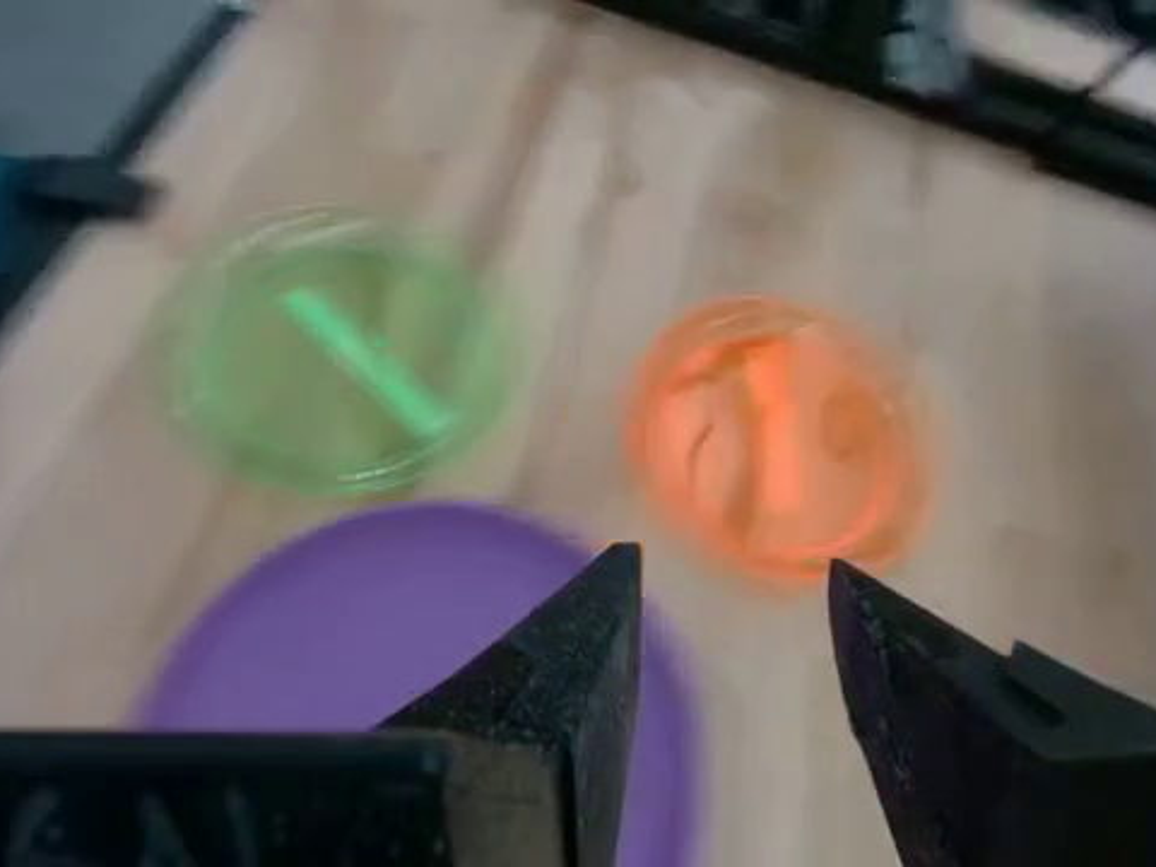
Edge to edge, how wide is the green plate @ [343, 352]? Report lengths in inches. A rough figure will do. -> approx. 6 in
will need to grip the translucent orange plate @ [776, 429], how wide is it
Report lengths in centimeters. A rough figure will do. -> approx. 16 cm
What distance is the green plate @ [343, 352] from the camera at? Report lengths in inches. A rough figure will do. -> approx. 14 in
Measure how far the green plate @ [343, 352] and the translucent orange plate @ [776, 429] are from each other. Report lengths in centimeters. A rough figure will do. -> approx. 21 cm
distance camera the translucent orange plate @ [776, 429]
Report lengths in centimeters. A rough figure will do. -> approx. 39 cm
